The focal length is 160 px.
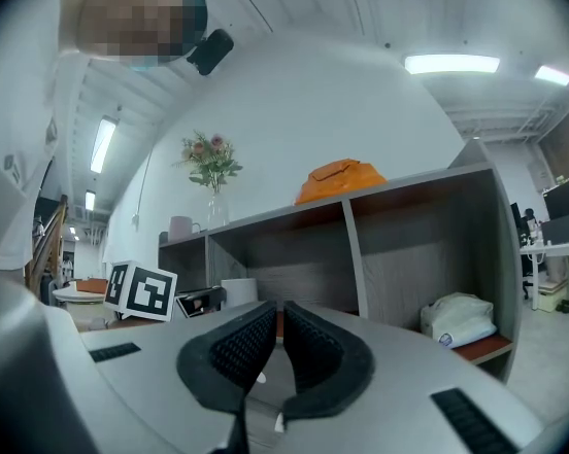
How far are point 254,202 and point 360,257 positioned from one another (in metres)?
0.357

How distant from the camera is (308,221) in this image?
12.56 inches

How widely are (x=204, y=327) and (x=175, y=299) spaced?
6.47 inches

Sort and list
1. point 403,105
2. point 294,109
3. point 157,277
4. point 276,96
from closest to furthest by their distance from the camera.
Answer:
point 157,277 → point 403,105 → point 294,109 → point 276,96

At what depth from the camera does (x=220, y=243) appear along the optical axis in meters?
0.372

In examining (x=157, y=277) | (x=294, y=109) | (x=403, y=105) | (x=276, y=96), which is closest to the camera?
(x=157, y=277)

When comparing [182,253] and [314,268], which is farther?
[182,253]

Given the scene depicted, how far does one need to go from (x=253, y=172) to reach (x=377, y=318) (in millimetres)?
532

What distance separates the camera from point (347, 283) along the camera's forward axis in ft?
1.025

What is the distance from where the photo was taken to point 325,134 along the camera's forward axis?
1.310 feet

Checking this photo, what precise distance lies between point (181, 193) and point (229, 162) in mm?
482

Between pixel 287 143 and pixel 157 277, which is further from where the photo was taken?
pixel 287 143

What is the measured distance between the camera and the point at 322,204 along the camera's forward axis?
0.234 meters

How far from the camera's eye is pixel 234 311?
0.087 meters

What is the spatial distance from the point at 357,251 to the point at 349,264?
136 mm

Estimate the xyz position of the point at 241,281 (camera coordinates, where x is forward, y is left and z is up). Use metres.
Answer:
(0.311, 0.090, -0.115)

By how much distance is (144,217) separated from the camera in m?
0.999

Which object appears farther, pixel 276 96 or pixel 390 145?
pixel 276 96

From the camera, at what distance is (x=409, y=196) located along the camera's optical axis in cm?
21.5

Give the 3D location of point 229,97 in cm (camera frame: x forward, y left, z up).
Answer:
(70.2, 31.2, 73.6)

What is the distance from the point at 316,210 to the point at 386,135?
29.8 centimetres

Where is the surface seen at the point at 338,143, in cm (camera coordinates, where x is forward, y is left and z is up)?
(37.7, -14.6, 22.5)

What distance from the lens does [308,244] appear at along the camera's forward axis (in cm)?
36.7
